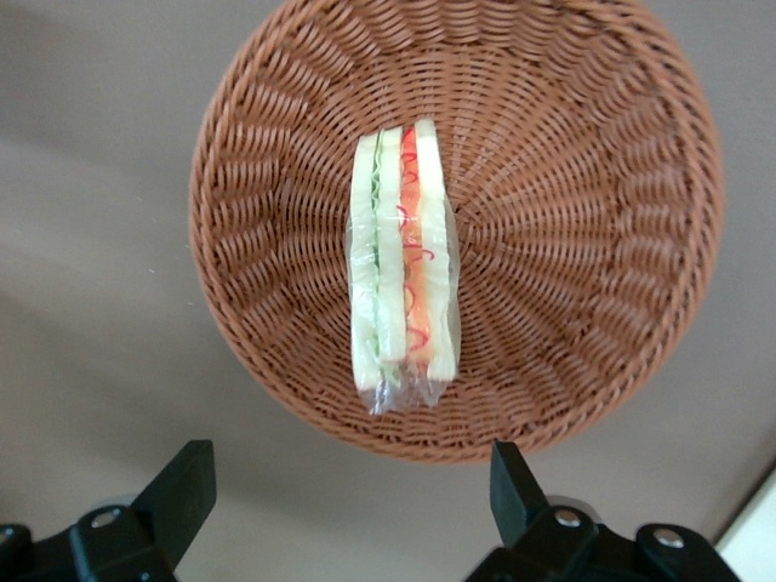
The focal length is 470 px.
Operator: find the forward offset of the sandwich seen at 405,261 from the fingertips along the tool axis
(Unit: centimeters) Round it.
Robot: 7 centimeters
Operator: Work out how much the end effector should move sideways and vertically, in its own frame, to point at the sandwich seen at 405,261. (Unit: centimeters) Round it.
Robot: 2 centimeters to the right, 6 centimeters up
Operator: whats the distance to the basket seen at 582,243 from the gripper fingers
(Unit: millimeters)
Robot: 205 millimeters
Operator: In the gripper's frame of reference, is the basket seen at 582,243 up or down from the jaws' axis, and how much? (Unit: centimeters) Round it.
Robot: 6 centimeters up
